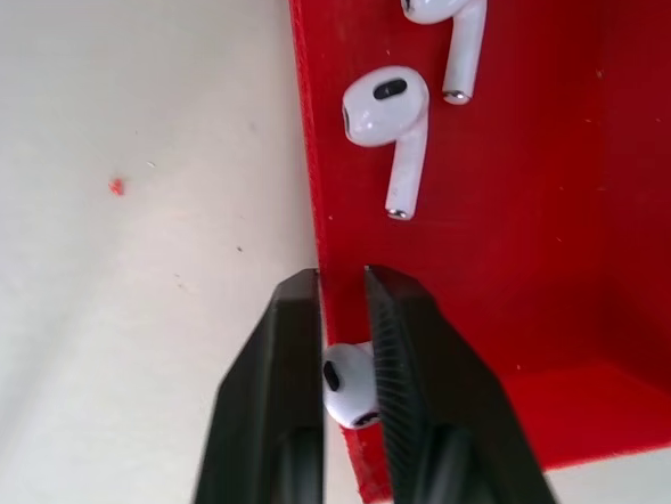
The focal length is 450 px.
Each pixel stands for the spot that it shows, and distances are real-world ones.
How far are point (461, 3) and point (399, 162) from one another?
3.6 cm

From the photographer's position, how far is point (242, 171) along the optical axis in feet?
0.383

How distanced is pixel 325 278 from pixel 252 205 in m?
0.029

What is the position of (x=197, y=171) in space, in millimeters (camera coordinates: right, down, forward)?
(-36, -21, 117)

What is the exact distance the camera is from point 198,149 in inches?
4.56

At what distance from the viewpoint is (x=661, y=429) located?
10.0cm

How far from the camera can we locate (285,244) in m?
0.120

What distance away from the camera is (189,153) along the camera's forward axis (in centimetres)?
11.6

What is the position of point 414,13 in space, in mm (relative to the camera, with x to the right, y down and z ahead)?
(17, -52, 97)

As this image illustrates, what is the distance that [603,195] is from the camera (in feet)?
0.387

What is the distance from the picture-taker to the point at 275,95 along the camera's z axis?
0.367 feet

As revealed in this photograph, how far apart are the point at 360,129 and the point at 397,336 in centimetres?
4.5

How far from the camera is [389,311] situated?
0.080 m

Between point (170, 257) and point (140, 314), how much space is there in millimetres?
18

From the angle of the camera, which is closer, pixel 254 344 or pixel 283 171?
pixel 254 344

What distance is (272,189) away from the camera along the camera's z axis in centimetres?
11.7

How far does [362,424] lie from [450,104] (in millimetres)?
76

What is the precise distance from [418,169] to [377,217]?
0.015 metres

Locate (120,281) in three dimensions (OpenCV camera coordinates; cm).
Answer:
(-5.9, 0.8, 12.0)

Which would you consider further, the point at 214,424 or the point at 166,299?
the point at 166,299

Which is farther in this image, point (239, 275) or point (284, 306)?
point (239, 275)
